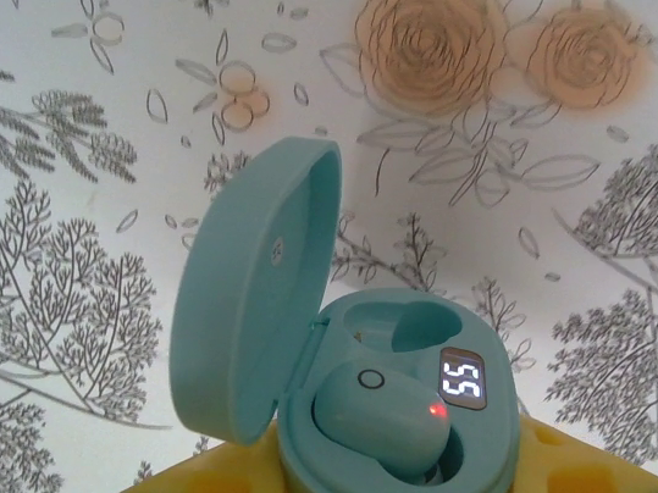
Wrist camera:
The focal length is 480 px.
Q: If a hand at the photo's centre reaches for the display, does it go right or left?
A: right
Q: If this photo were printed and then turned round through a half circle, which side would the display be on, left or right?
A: left
